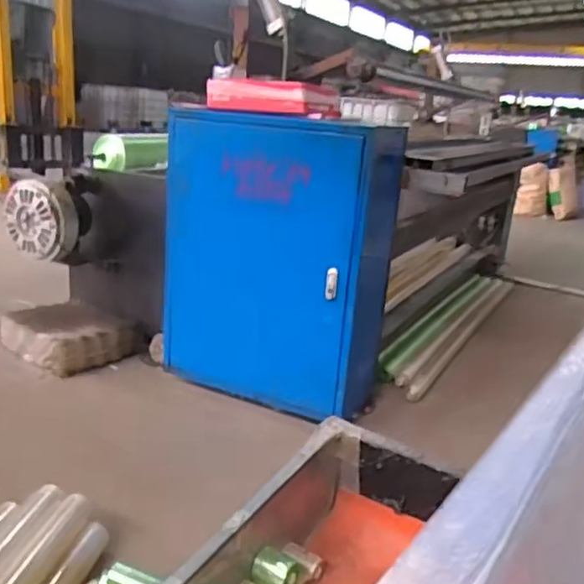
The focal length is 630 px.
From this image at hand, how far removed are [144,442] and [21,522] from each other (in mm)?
593

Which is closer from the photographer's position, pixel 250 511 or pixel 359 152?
pixel 250 511

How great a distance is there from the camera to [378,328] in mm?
1921

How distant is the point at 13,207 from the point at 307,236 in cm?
113.2

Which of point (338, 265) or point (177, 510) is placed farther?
point (338, 265)

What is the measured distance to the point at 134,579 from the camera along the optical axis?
1.108m

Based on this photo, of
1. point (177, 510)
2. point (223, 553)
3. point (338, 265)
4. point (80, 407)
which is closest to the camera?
point (223, 553)

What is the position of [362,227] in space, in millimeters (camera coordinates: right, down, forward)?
(190, -172, 1704)

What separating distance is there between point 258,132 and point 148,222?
1.042 m

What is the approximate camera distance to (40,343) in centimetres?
221.0

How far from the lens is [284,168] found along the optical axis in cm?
175.9

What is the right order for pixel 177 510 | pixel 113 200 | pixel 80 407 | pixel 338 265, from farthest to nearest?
pixel 113 200 > pixel 80 407 > pixel 338 265 > pixel 177 510

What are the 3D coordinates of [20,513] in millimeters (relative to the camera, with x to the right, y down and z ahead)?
(-567, 462, 1300)

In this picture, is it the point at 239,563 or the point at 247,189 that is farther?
the point at 247,189

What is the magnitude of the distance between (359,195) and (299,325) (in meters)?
0.441

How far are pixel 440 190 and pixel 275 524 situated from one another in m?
1.110

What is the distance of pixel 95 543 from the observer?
4.244ft

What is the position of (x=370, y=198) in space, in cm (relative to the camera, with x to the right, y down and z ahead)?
(21.1, -25.1, 171.3)

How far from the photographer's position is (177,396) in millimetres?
2058

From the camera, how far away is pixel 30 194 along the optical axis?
213.2cm

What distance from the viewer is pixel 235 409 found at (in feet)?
6.606

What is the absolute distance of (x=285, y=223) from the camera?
1.817m

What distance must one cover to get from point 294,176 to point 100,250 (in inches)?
46.27
